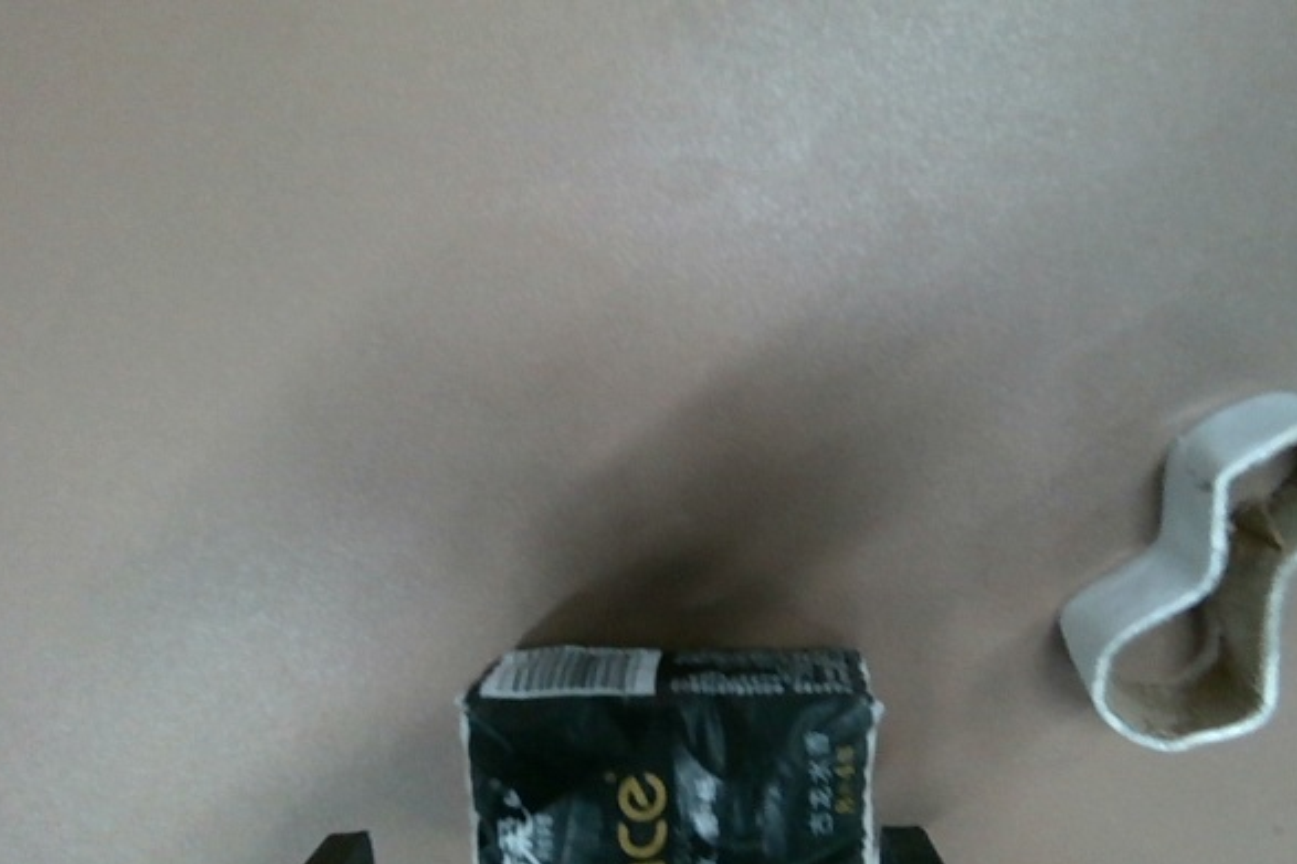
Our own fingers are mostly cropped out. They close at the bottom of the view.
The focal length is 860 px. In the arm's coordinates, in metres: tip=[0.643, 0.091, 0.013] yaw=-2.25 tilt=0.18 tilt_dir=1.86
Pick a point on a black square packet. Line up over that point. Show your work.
Black square packet: at (670, 801)
Where the gripper would land: (629, 845)
Error right in the picture ≈ 0.010 m
Error up in the picture ≈ 0.017 m
Picture right, in the arm's axes = (cos(yaw), sin(yaw)) = (cos(-2.25), sin(-2.25)) = (-0.628, -0.778)
Picture up, in the arm's axes = (-sin(yaw), cos(yaw)) = (0.778, -0.628)
Move = error right * picture right + error up * picture up = 0.010 * (-0.628, -0.778) + 0.017 * (0.778, -0.628) = (0.007, -0.018) m
New position = tip + move = (0.643, 0.091) + (0.007, -0.018) = (0.650, 0.073) m
Distance to move = sqrt(0.007^2 + (-0.018)^2) = 0.019 m
Lined up before moving (within 0.02 m)? 0.019 < 0.02, so yes
